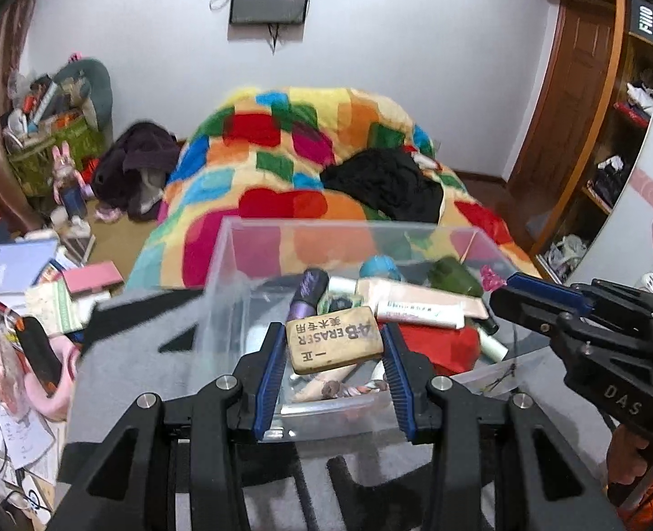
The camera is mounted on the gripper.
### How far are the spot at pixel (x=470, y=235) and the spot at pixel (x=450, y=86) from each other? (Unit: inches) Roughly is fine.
72in

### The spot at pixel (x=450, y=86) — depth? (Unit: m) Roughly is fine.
1.48m

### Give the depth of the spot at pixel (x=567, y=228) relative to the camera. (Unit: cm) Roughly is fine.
115cm

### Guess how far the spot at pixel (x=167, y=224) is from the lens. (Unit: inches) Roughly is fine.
18in

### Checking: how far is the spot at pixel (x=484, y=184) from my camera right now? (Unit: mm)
2101mm

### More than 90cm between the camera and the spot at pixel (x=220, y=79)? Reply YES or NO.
YES

